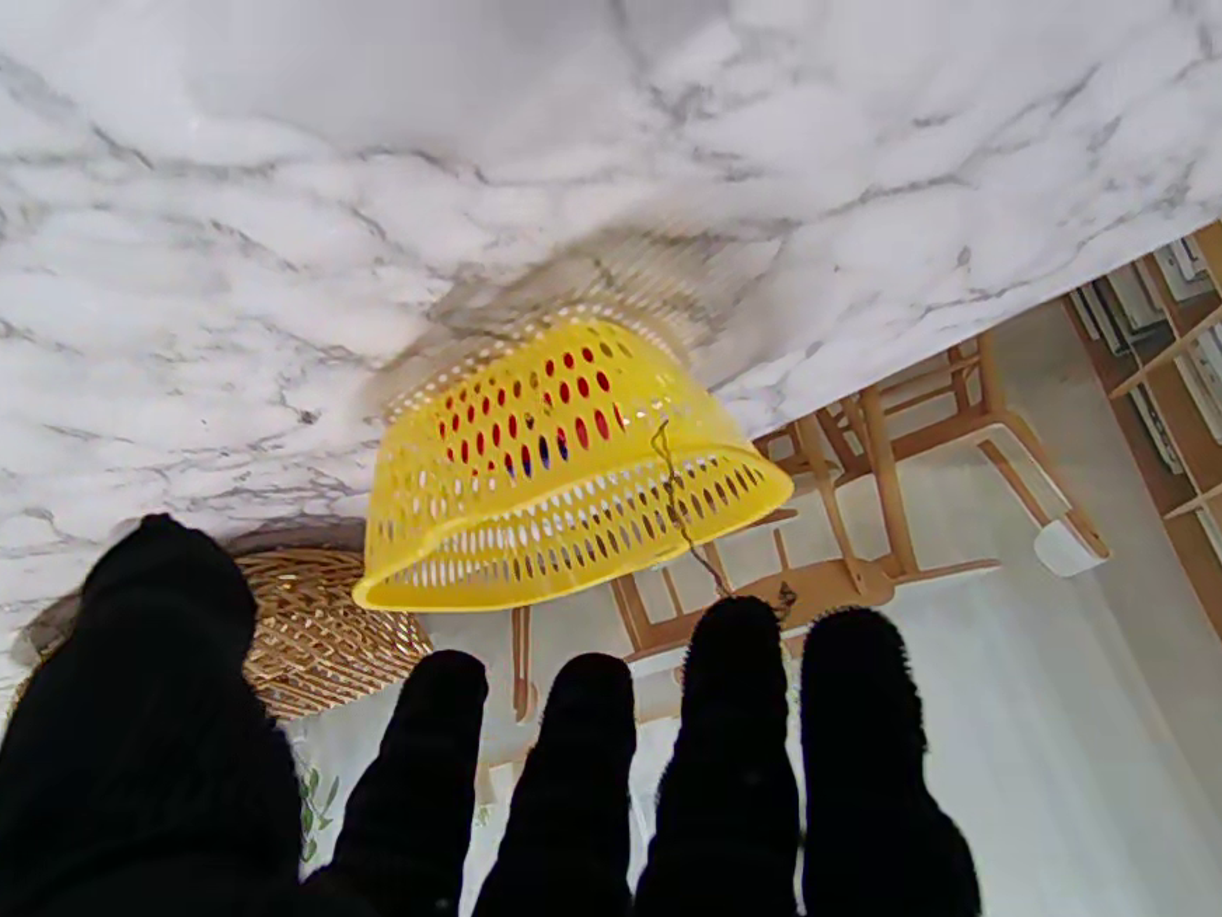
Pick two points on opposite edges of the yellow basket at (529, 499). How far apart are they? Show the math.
Real span ≈ 13.4 cm
Edge pixels: (366, 541), (708, 393)
Span in the image = √((708 − 366)² + (541 − 393)²) = 373 px
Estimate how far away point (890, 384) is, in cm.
74.5
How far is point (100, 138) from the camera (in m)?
0.16
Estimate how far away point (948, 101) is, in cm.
21.8
